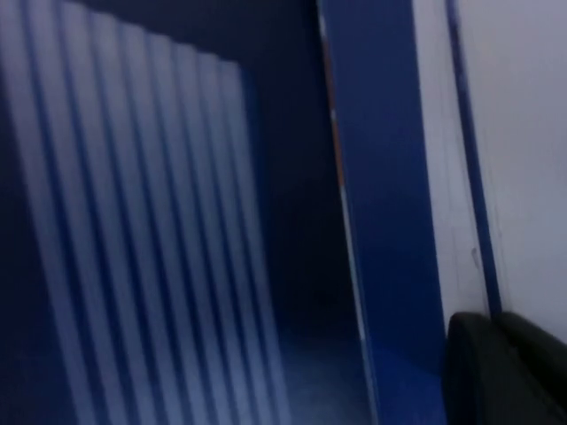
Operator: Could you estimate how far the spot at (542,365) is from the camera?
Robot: 90 millimeters
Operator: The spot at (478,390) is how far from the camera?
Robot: 83 millimeters
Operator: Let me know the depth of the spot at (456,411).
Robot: 104 millimeters
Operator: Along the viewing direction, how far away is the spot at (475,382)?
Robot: 87 millimeters
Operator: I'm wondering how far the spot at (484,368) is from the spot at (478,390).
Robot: 5 millimeters
